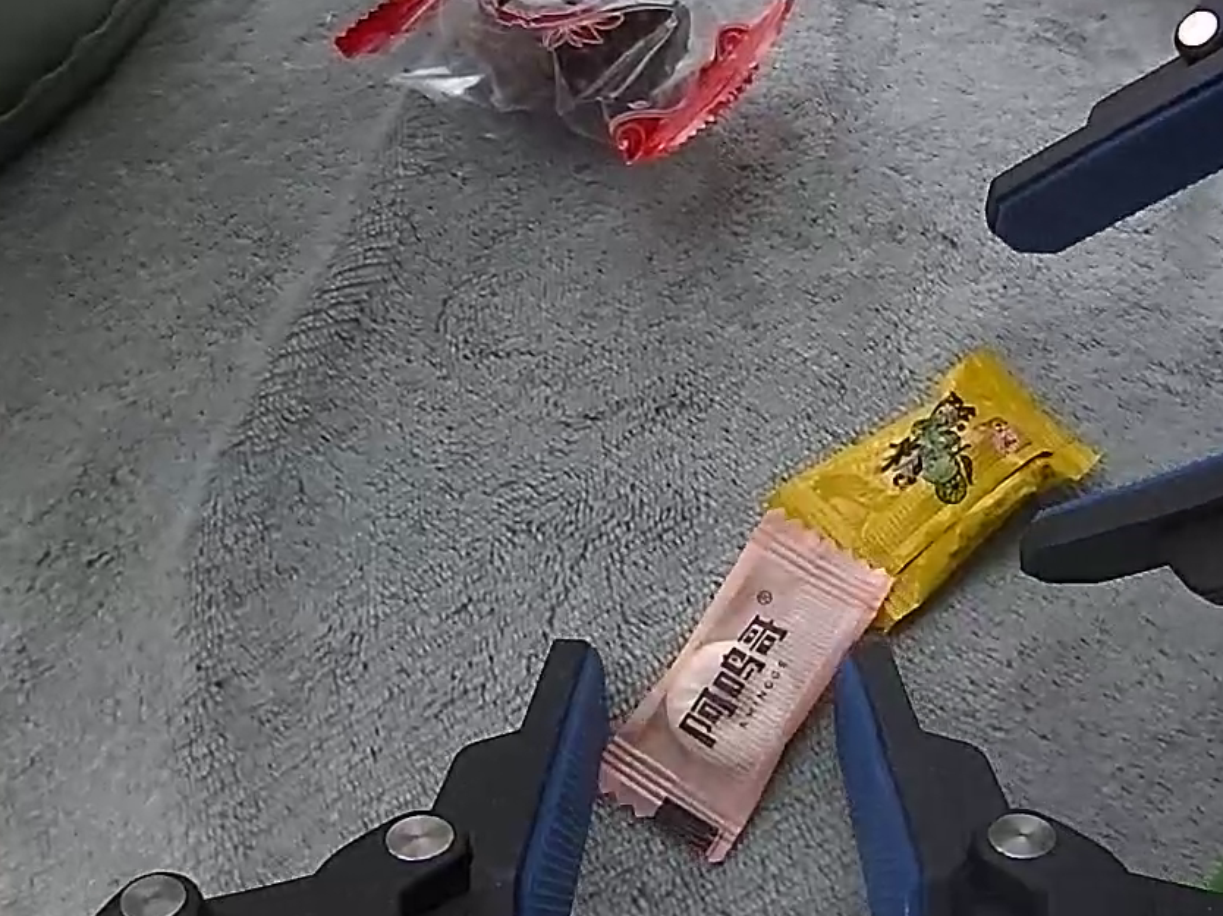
Query: Which of the pink snack packet @ x=692, y=759 or the yellow packet @ x=921, y=488 sits with a smaller gap to the image's upper border?
Result: the yellow packet
Query: Is a leftward move in the image the correct choice for getting from the yellow packet @ x=921, y=488 to the pink snack packet @ x=692, y=759?
Result: yes
Query: Which direction, left or right in the image, do you nudge the pink snack packet @ x=692, y=759 to move it farther from the yellow packet @ x=921, y=488?
Result: left
